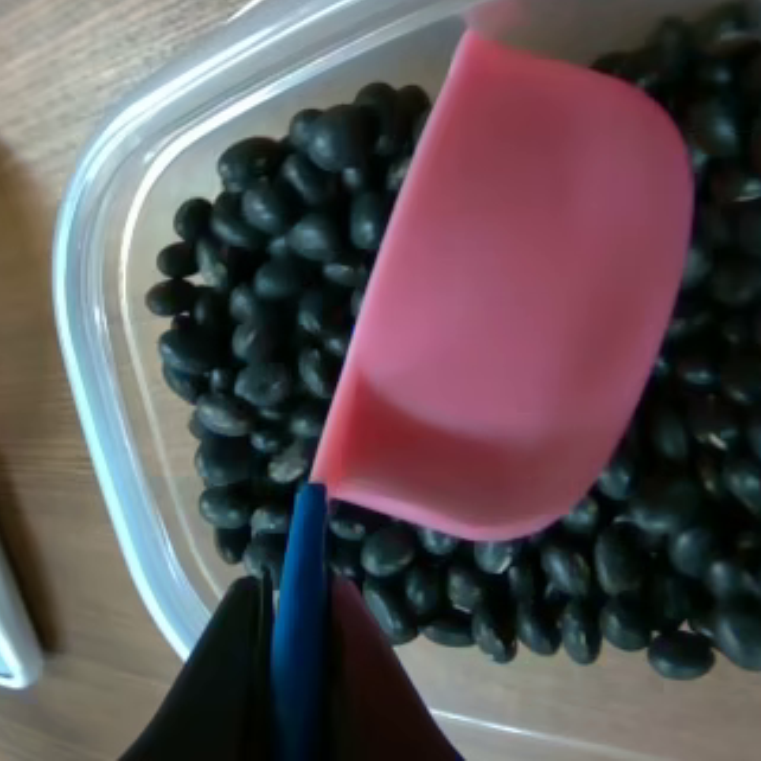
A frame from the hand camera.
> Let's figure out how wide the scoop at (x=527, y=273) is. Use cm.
It's about 4.0 cm across.
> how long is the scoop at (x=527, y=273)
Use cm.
Somewhere around 6.6 cm.
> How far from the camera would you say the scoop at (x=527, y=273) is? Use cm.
It's 10.2 cm away.
